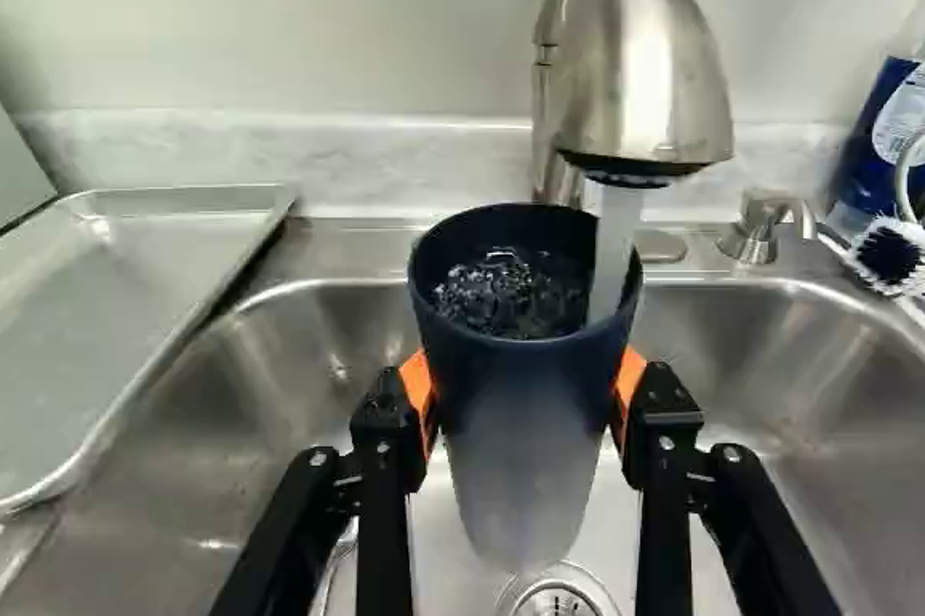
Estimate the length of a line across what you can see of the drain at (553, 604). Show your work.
True span ≈ 9.8 cm
Endpoints: (498, 604), (613, 604)
Span in the image = 613 − 498 = 115 px
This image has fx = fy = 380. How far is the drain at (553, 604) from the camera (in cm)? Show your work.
Depth = focal length × true span / span in the image = 380 × 9.8 / 115 = 32.4 cm
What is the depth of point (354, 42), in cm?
35.3
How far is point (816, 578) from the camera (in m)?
0.086
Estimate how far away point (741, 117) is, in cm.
40.9
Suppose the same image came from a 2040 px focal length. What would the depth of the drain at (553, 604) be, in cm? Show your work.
Depth = focal length × true span / span in the image = 2040 × 9.8 / 115 = 173.8 cm
